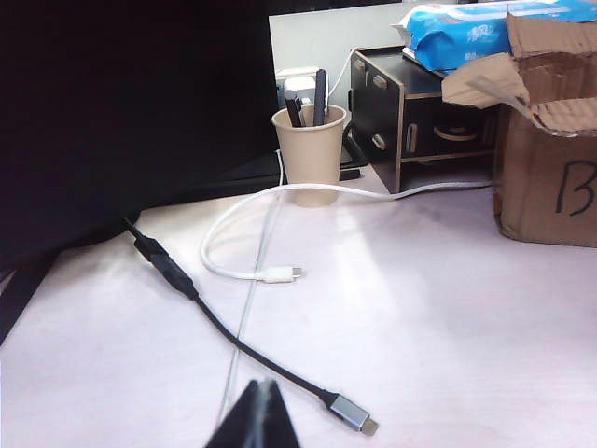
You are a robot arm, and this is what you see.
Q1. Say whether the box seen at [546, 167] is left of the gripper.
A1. no

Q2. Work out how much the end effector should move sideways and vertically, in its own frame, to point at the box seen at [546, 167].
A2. right 194 mm / down 43 mm

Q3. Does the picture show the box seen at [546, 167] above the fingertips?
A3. yes

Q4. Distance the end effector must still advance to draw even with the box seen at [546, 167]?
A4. 250 mm

